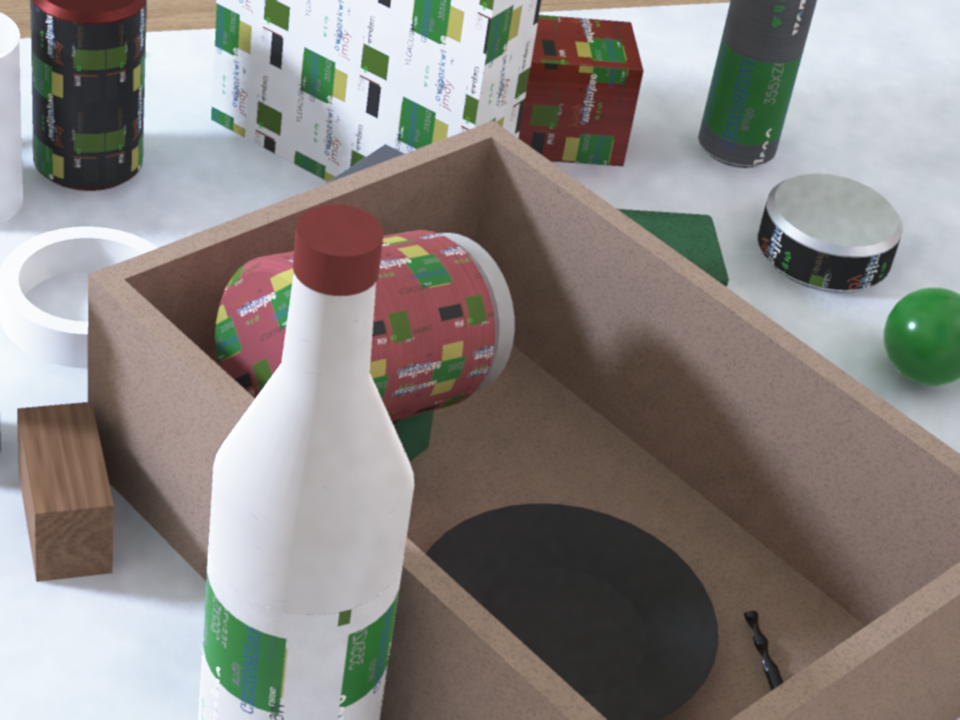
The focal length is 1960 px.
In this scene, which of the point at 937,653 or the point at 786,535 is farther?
the point at 786,535

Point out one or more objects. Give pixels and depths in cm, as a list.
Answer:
- can (88, 90): 112.9 cm

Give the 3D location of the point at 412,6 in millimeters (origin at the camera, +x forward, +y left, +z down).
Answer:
(1109, 38, -200)

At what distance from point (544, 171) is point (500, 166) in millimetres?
32

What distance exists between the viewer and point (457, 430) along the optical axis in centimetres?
105.0

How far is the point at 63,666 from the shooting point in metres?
0.894

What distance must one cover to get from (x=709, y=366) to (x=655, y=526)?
8.8 cm

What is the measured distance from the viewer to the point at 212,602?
2.500 ft

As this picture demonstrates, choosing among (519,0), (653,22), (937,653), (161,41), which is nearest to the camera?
(937,653)

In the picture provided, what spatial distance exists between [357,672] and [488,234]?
381 millimetres

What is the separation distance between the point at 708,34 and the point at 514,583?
59.8 cm

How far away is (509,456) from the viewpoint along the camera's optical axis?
1039 millimetres

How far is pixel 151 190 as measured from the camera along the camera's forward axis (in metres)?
1.187

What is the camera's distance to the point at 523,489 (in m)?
1.021

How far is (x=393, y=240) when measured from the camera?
0.944 m

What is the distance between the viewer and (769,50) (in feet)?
4.042

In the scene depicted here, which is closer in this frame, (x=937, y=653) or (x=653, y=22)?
(x=937, y=653)

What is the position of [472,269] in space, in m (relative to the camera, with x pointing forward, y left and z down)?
(0.948, 0.004, -0.044)
